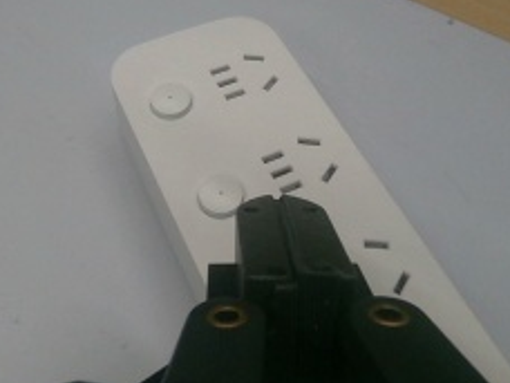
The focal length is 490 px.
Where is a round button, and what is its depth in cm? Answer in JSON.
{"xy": [220, 195], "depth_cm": 15.3}
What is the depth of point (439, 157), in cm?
20.3
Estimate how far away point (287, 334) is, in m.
0.076
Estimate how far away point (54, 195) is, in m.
0.188
